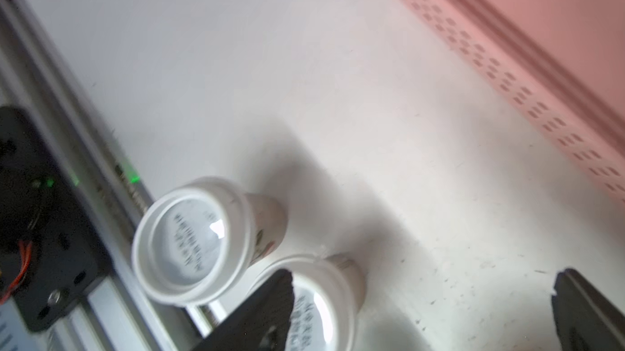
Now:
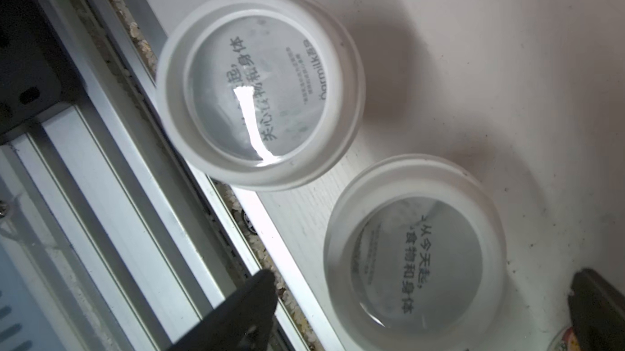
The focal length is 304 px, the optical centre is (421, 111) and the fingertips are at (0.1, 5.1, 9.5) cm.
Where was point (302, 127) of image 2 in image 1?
[215, 257]
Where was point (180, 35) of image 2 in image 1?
[146, 220]
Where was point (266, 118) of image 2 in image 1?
[198, 257]
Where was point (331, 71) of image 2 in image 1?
[223, 222]
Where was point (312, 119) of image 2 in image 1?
[221, 250]
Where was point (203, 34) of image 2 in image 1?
[159, 217]
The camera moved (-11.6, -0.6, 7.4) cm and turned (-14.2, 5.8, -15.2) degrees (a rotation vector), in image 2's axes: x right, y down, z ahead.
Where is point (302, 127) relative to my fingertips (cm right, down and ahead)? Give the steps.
In image 1: (215, 257)
Lens distortion: small
With the camera's turn undone = (215, 257) rotated by (14.2, -5.8, 15.2) degrees = (160, 119)
Shift in x = 160 - 302 = -142 px
Pixels from centre = 160 - 421 = -261 px
Depth = (focal length * move right - pixels from centre * move ahead) / shift = (304 * (-11.6) - (-261) * 7.4) / (-142) = (-3526.4 - (-1931.4)) / (-142) = -1595 / (-142) = 11.2 cm
Right of the camera = (x - centre x) * depth / focal length = (302 - 421) * 11.2 / 304 = -4.4 cm
Down from the camera = (y - centre y) * depth / focal length = (127 - 111) * 11.2 / 304 = 0.6 cm
Offset = (right, down, depth) - fingertips = (-4.4, 0.6, 11.2) - (0.1, 5.1, 9.5) = (-4.5, -4.5, 1.7) cm
Between the fingers? no
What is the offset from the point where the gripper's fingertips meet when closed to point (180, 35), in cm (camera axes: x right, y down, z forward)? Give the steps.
In image 1: (146, 220)
Lens distortion: small
With the camera's turn undone = (146, 220) rotated by (14.2, -5.8, 15.2) degrees = (83, 64)
Shift in x = 83 - 180 = -97 px
Pixels from centre = 83 - 421 = -338 px
Depth = (focal length * move right - pixels from centre * move ahead) / shift = (304 * (-11.6) - (-338) * 7.4) / (-97) = (-3526.4 - (-2501.2)) / (-97) = -1025.2 / (-97) = 10.6 cm
Right of the camera ~ -8.4 cm
Down from the camera ~ -2.5 cm
Offset = (right, down, depth) - fingertips = (-8.4, -2.5, 10.6) - (0.1, 5.1, 9.5) = (-8.5, -7.6, 1.1) cm
Between the fingers? no
